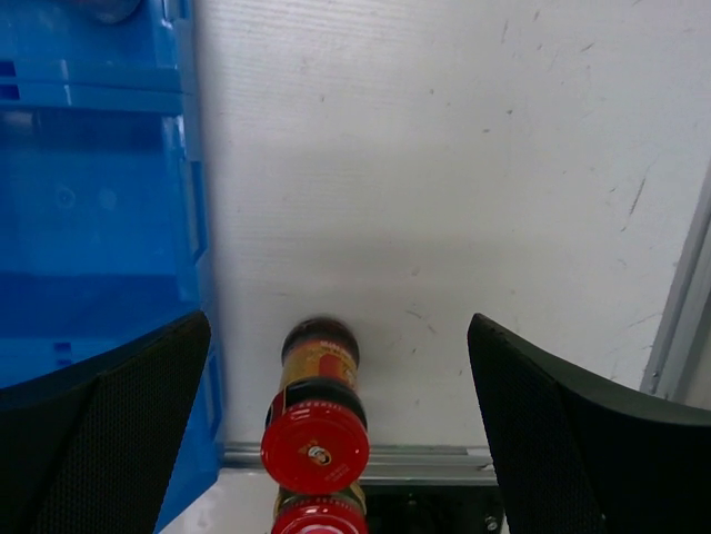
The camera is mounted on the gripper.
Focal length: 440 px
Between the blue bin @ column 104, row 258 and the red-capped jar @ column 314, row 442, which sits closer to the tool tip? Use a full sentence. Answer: In the comparison of the blue bin @ column 104, row 258 and the red-capped jar @ column 314, row 442, the gripper's nearest is the red-capped jar.
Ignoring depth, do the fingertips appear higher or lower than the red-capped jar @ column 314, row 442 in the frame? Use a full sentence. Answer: The fingertips are higher in the frame.
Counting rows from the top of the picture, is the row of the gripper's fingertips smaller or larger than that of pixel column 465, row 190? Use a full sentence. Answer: The row number is larger for the gripper's fingertips.
